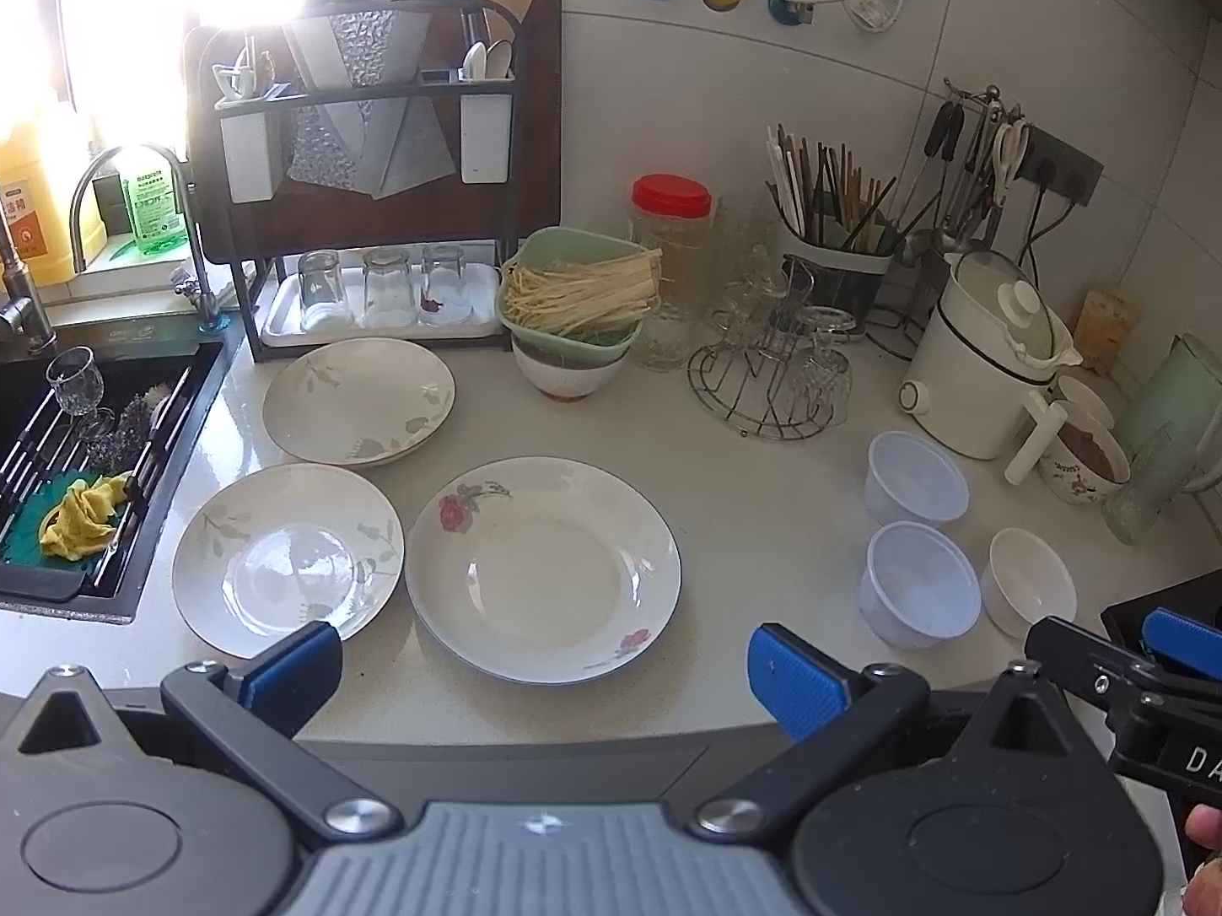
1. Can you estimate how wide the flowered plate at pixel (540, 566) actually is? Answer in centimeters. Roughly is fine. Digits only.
20
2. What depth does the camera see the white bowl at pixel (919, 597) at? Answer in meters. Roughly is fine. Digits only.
0.49
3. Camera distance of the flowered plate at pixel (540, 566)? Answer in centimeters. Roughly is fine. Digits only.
48
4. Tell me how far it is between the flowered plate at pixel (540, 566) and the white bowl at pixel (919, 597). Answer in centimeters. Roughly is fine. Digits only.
34
